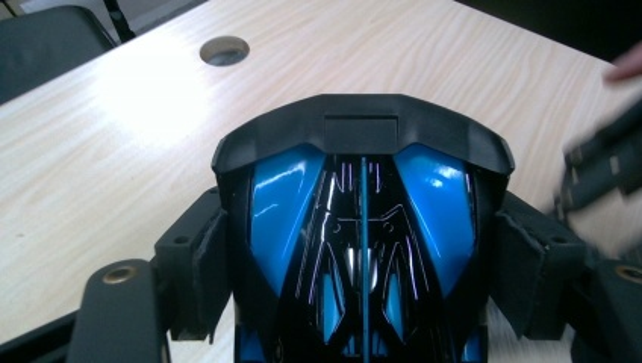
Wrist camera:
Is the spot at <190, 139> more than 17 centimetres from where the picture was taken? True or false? true
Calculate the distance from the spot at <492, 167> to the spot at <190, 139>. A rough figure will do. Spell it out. twenty-four centimetres
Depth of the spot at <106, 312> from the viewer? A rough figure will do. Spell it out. five centimetres
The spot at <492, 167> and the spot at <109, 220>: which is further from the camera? the spot at <109, 220>
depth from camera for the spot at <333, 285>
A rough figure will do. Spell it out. seven centimetres
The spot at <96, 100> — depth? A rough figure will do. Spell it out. twenty-nine centimetres
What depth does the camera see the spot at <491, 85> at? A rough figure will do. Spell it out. thirty-two centimetres
